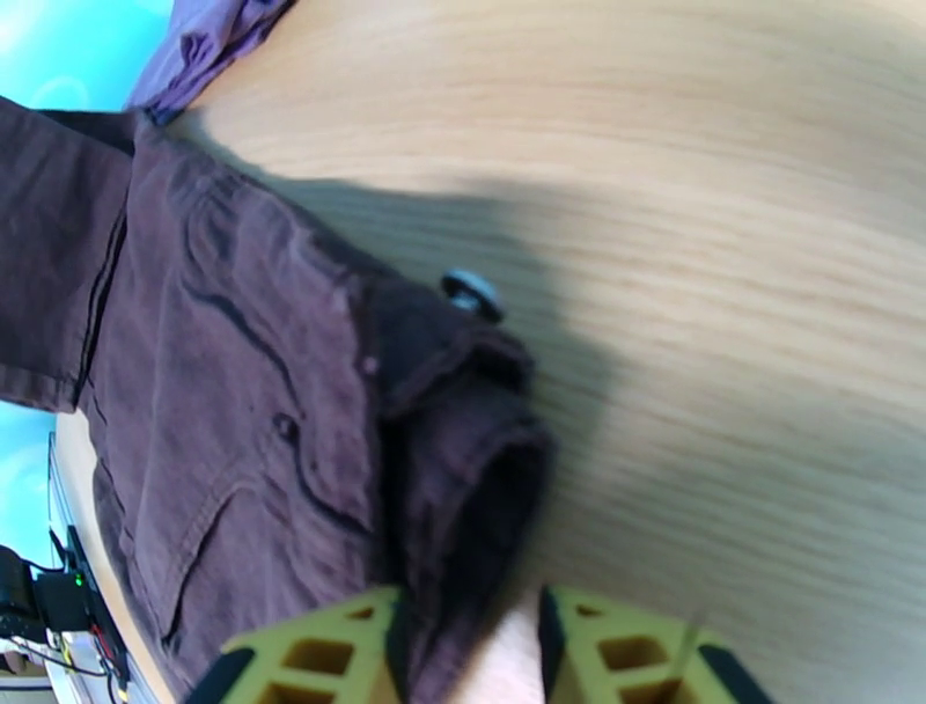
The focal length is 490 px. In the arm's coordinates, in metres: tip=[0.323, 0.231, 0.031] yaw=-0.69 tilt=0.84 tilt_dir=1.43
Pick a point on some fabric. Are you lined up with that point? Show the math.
Fabric: at (383, 460)
Where the gripper would land if lowered straight down: (524, 587)
Error right in the picture: about -0.017 m
Error up in the picture: about 0.030 m
Picture right, in the arm's axes = (cos(yaw), sin(yaw)) = (cos(-0.69), sin(-0.69)) = (0.771, -0.637)
Picture up, in the arm's axes = (-sin(yaw), cos(yaw)) = (0.637, 0.771)
Move = error right * picture right + error up * picture up = -0.017 * (0.771, -0.637) + 0.030 * (0.637, 0.771) = (0.006, 0.034) m
New position = tip + move = (0.323, 0.231) + (0.006, 0.034) = (0.329, 0.265) m
Distance to move = sqrt(0.006^2 + 0.034^2) = 0.035 m
Lined up (within 0.02 m)? 0.035 >= 0.02, so no
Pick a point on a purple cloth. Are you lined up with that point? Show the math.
Purple cloth: at (210, 33)
Where the gripper would land if lowered straight down: (524, 587)
Error right in the picture: about -0.158 m
Error up in the picture: about 0.257 m
Picture right, in the arm's axes = (cos(yaw), sin(yaw)) = (cos(-0.69), sin(-0.69)) = (0.771, -0.637)
Picture up, in the arm's axes = (-sin(yaw), cos(yaw)) = (0.637, 0.771)
Move = error right * picture right + error up * picture up = -0.158 * (0.771, -0.637) + 0.257 * (0.637, 0.771) = (0.042, 0.299) m
New position = tip + move = (0.323, 0.231) + (0.042, 0.299) = (0.365, 0.530) m
Distance to move = sqrt(0.042^2 + 0.299^2) = 0.302 m
Lined up (within 0.02 m)? 0.302 >= 0.02, so no
